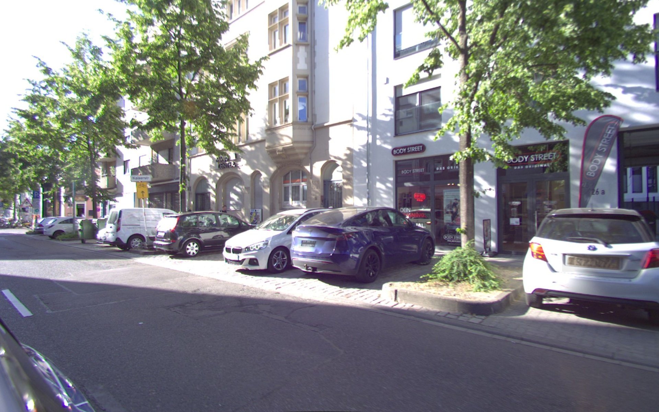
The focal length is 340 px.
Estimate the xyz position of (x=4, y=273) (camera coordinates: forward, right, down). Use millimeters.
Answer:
(9163, -8570, 1783)

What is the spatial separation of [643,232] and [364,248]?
4.25m

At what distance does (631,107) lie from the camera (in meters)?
8.91

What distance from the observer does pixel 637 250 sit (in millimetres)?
4280

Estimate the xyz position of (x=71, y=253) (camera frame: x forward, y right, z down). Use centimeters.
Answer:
(1545, -1140, 214)

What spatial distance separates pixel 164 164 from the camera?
27.2 meters

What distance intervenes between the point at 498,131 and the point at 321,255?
416 cm

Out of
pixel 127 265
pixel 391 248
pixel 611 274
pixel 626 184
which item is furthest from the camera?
pixel 127 265

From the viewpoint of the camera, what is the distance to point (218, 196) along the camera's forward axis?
22.2m

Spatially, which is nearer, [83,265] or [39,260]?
[83,265]

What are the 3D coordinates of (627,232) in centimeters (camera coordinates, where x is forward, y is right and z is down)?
(433, 383, 34)

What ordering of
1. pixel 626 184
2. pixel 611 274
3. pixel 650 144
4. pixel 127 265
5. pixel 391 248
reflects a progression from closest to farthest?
pixel 611 274
pixel 391 248
pixel 626 184
pixel 127 265
pixel 650 144

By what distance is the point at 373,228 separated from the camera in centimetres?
760

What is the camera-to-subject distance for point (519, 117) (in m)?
7.61

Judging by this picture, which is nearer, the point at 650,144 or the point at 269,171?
the point at 650,144

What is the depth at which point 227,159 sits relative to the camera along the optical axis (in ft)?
58.3

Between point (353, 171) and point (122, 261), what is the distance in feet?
31.3

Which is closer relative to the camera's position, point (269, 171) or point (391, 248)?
point (391, 248)

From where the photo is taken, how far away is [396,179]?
13661mm

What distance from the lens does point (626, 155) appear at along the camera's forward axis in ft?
30.5

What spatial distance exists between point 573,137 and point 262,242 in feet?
29.8

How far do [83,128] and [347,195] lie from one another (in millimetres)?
16989

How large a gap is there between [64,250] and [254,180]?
10.1 m
